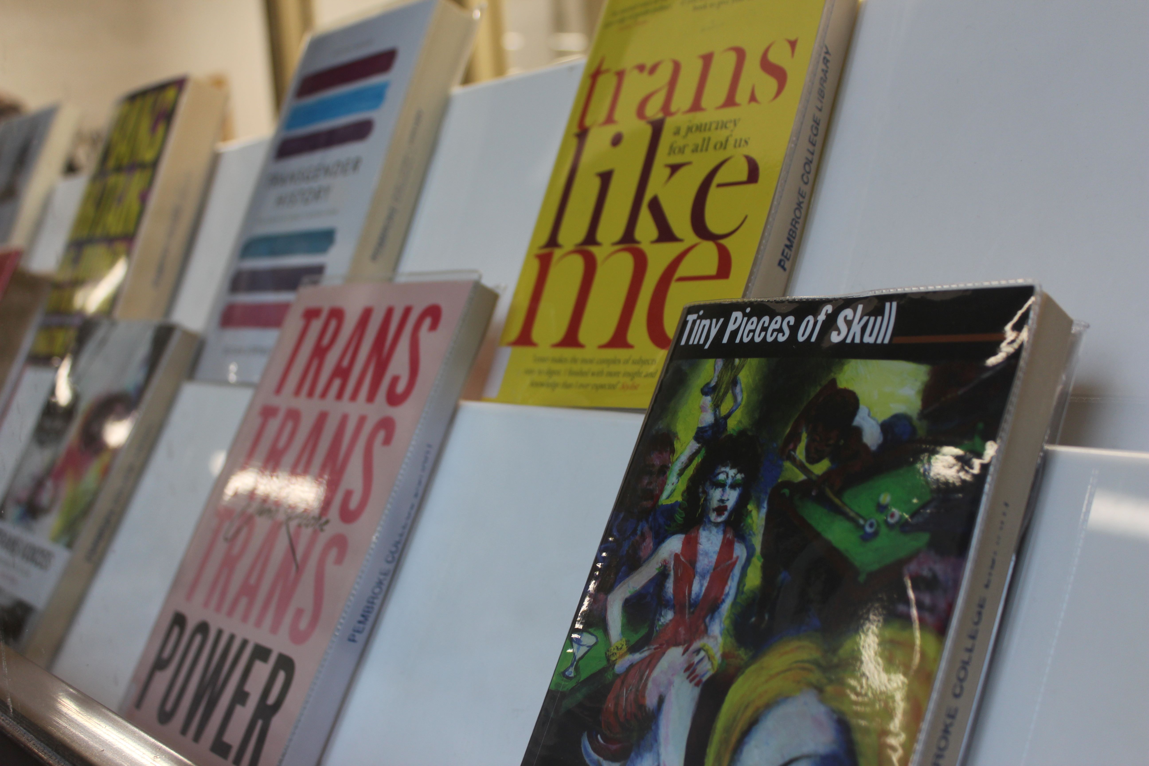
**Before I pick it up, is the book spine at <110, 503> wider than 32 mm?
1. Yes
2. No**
2

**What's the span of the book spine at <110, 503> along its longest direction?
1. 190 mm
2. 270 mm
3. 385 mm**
1

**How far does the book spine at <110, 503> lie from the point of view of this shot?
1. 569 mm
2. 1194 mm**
1

